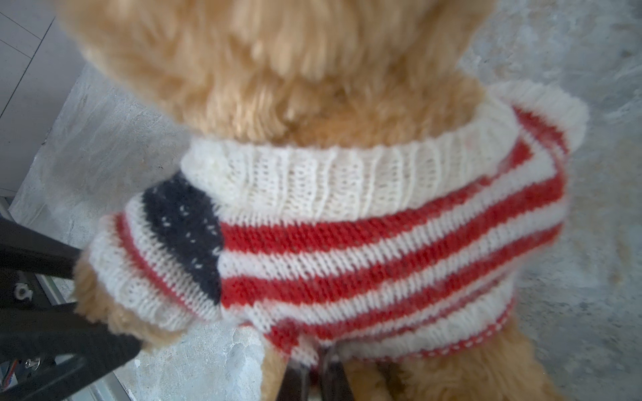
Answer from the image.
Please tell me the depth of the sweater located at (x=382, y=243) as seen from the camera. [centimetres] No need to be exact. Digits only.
6
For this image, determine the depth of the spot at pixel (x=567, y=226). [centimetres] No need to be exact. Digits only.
12
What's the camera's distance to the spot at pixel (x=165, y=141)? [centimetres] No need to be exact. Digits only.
27
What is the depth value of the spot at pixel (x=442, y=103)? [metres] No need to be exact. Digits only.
0.06
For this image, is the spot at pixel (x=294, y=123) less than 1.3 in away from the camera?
no
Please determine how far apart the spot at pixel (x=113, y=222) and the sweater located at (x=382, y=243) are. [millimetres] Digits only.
88
